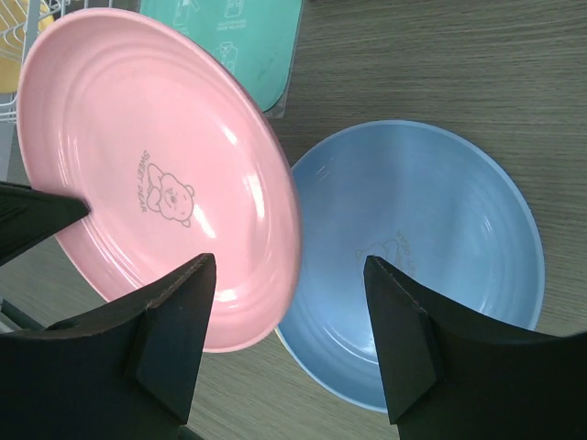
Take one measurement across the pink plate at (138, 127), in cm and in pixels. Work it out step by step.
Actual span ≈ 18.5 cm
Edge pixels: (47, 28), (272, 328)
Apparent span = √((272 − 47)² + (328 − 28)²) = 375 px
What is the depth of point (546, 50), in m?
0.230
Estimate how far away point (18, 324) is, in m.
0.592
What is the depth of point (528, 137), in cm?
23.2
